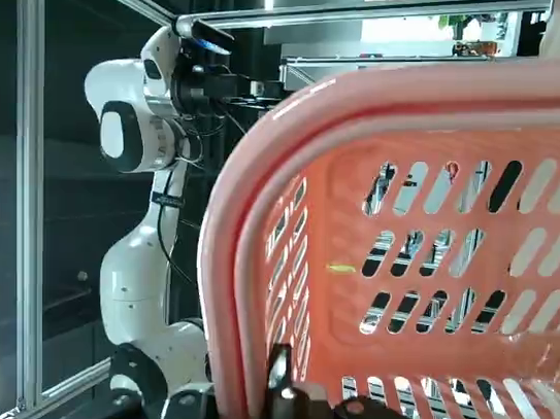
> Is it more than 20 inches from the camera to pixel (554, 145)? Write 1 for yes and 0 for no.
0
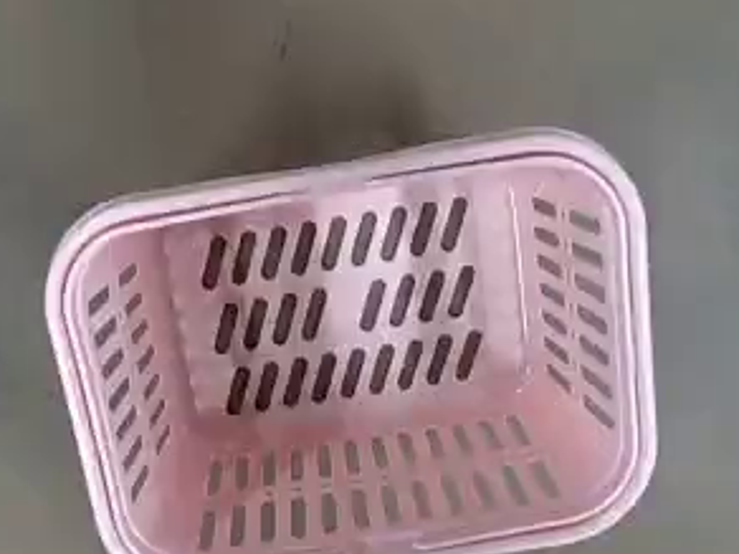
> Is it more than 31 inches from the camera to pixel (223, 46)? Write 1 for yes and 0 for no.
0
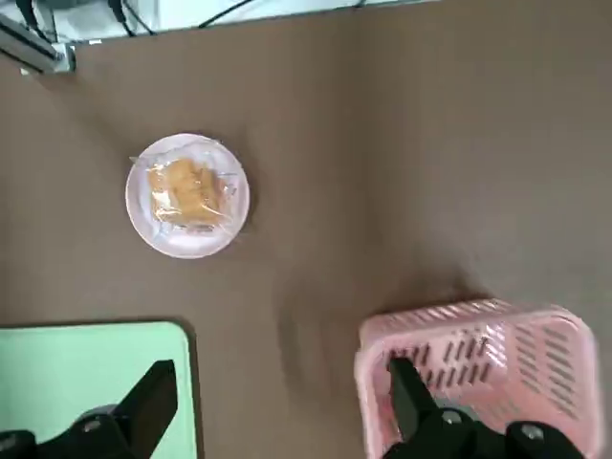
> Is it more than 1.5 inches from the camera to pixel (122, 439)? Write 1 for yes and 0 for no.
1
